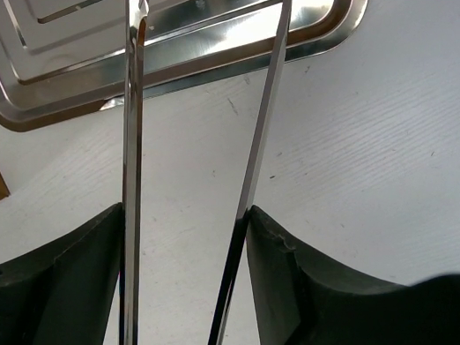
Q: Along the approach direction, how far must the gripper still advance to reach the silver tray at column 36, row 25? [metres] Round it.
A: The silver tray at column 36, row 25: 0.21 metres.
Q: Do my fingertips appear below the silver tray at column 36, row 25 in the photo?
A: Yes.
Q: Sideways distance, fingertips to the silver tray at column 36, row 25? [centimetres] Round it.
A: Should be 14 centimetres to the left.
